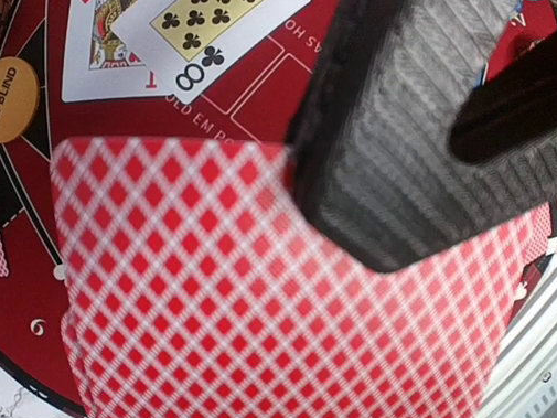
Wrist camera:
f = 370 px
Point (x=173, y=395) has a depth from the camera of 4.6 cm.
The depth at point (x=303, y=54) is 18.1 cm.
Judging by eye, the mat near (x=25, y=295) is 18.2 cm from the camera.
